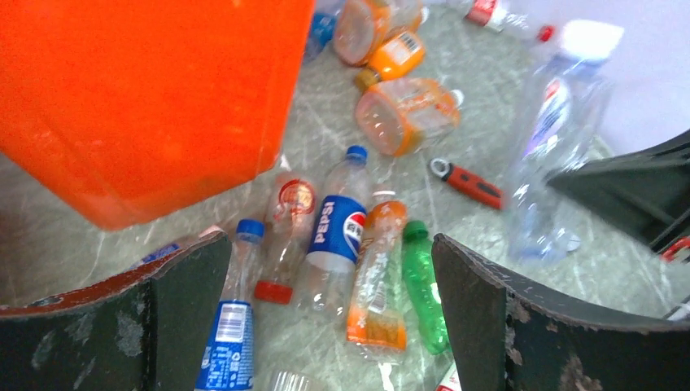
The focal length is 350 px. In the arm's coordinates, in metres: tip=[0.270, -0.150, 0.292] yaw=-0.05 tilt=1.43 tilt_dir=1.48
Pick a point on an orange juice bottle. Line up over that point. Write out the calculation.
Orange juice bottle: pixel (408, 109)
Going straight down, the gripper lands at: (276, 339)
Offset right in the image ≈ 0.155 m
Offset up in the image ≈ 0.319 m
Image right, in the arm's axes = (cos(yaw), sin(yaw)) = (cos(-0.05), sin(-0.05)) = (0.999, -0.050)
Image up, in the arm's axes = (-sin(yaw), cos(yaw)) = (0.050, 0.999)
Move = offset right × image right + offset up × image up = 0.155 × (0.999, -0.050) + 0.319 × (0.050, 0.999) = (0.171, 0.311) m
Goal = tip + move = (0.270, -0.150) + (0.171, 0.311) = (0.441, 0.161) m
Distance to move = √(0.171² + 0.311²) = 0.355 m
Lined up already (within 0.02 m)? 0.355 ≥ 0.02, so no
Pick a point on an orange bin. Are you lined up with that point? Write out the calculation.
Orange bin: pixel (147, 85)
Going straight down, the gripper lands at: (276, 339)
Offset right in the image ≈ -0.122 m
Offset up in the image ≈ 0.130 m
Image right, in the arm's axes = (cos(yaw), sin(yaw)) = (cos(-0.05), sin(-0.05)) = (0.999, -0.050)
Image up, in the arm's axes = (-sin(yaw), cos(yaw)) = (0.050, 0.999)
Move = offset right × image right + offset up × image up = -0.122 × (0.999, -0.050) + 0.130 × (0.050, 0.999) = (-0.115, 0.136) m
Goal = tip + move = (0.270, -0.150) + (-0.115, 0.136) = (0.155, -0.014) m
Distance to move = √((-0.115)² + 0.136²) = 0.178 m
Lined up (within 0.02 m)? 0.178 ≥ 0.02, so no
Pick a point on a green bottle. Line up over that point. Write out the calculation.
Green bottle: pixel (417, 265)
Going straight down, the gripper lands at: (276, 339)
Offset right in the image ≈ 0.152 m
Offset up in the image ≈ 0.083 m
Image right, in the arm's axes = (cos(yaw), sin(yaw)) = (cos(-0.05), sin(-0.05)) = (0.999, -0.050)
Image up, in the arm's axes = (-sin(yaw), cos(yaw)) = (0.050, 0.999)
Move = offset right × image right + offset up × image up = 0.152 × (0.999, -0.050) + 0.083 × (0.050, 0.999) = (0.156, 0.075) m
Goal = tip + move = (0.270, -0.150) + (0.156, 0.075) = (0.426, -0.075) m
Distance to move = √(0.156² + 0.075²) = 0.173 m
Lined up already (within 0.02 m)? 0.173 ≥ 0.02, so no
